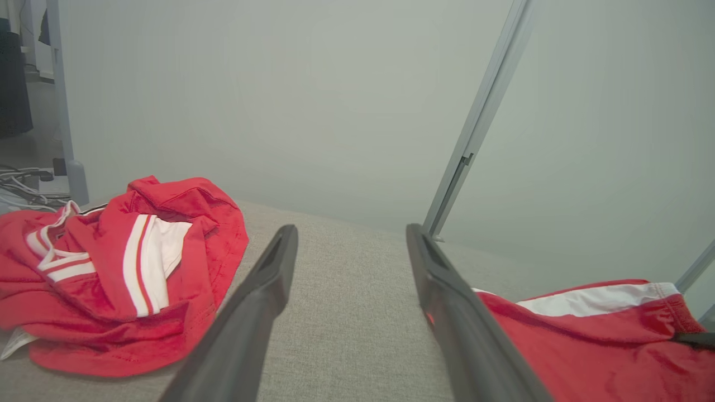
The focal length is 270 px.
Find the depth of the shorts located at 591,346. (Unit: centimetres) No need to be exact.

28cm

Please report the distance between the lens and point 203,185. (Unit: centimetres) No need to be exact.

34cm

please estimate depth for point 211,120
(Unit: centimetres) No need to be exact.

65cm

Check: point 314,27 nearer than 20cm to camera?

no

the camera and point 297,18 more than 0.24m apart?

yes

